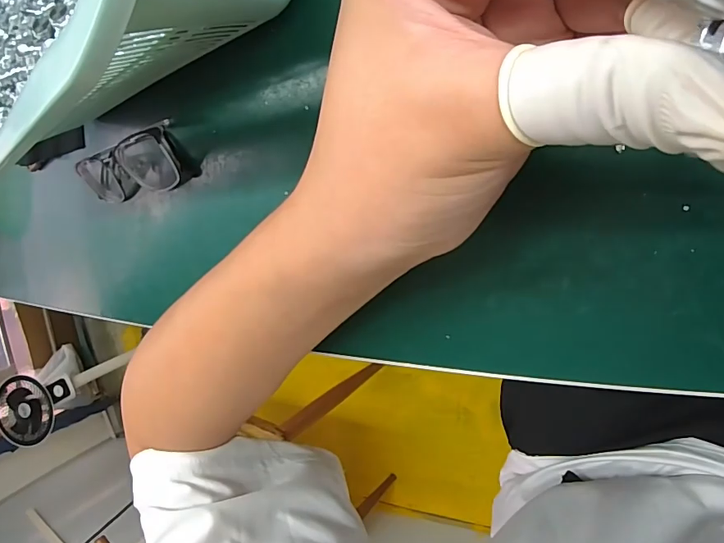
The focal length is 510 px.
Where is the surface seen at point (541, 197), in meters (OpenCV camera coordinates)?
(0.063, -0.027, 0.170)

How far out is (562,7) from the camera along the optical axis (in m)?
0.106

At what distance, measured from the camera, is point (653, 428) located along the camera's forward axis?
1.208 ft

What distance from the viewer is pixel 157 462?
0.886 feet

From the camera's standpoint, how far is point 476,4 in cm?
10.6

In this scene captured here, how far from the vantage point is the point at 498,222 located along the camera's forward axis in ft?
0.593

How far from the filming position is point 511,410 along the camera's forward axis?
477 millimetres

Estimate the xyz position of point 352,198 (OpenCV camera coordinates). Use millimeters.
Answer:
(-3, -18, 123)

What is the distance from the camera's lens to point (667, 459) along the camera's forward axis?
353 millimetres

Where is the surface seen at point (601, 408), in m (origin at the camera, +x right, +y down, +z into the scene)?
(0.205, 0.119, 0.388)

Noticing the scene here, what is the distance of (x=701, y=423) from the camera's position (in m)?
0.345

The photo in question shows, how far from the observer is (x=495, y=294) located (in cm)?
18.7
